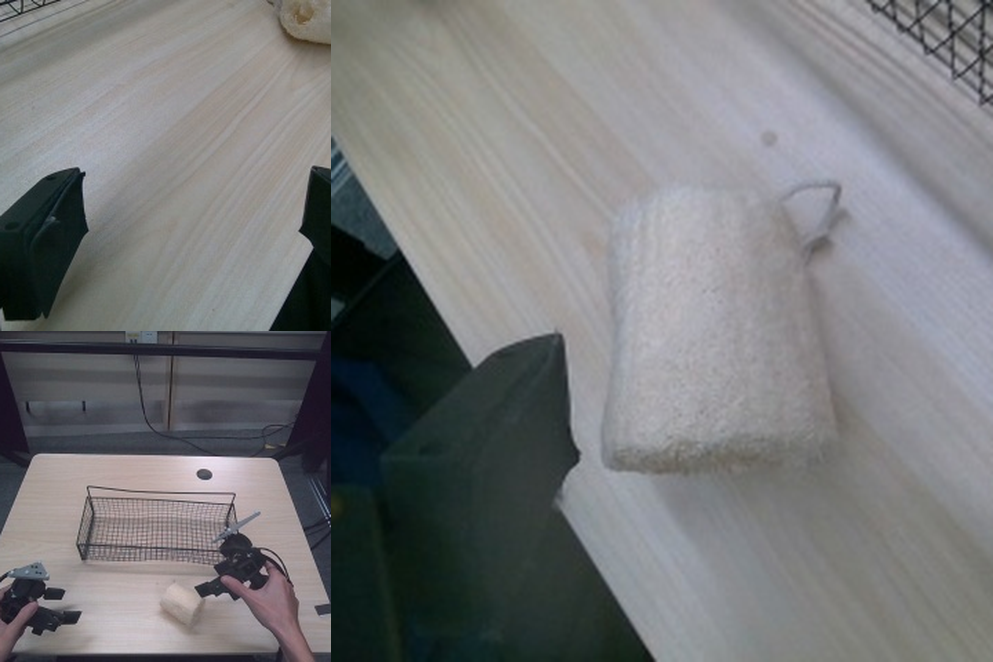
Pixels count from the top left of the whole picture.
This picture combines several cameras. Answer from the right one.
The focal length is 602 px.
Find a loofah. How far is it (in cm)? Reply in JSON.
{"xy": [716, 332], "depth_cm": 15.3}
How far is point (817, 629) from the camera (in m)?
0.19
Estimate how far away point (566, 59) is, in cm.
26.2
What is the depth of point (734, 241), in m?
0.16
